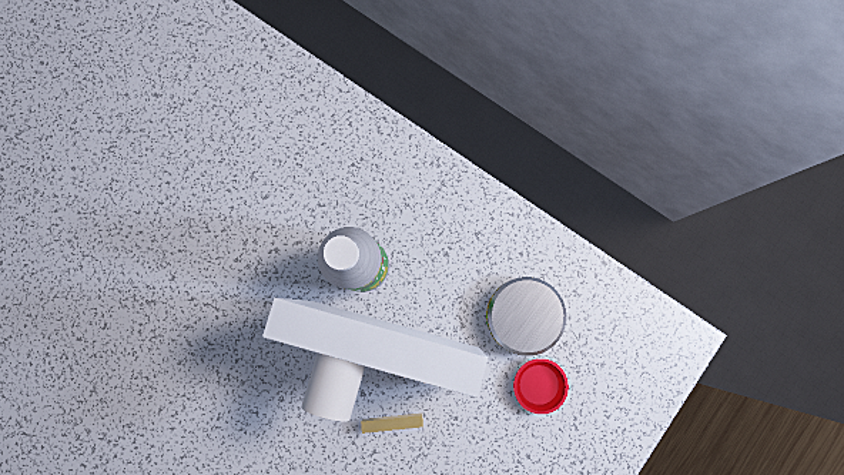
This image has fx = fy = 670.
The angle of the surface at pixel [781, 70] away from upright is 0 deg.
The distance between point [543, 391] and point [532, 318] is 8.7 cm.
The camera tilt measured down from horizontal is 83 deg.
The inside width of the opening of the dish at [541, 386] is 5.3 cm.
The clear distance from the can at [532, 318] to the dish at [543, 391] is 0.5 cm.
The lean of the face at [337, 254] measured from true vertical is 90 deg.
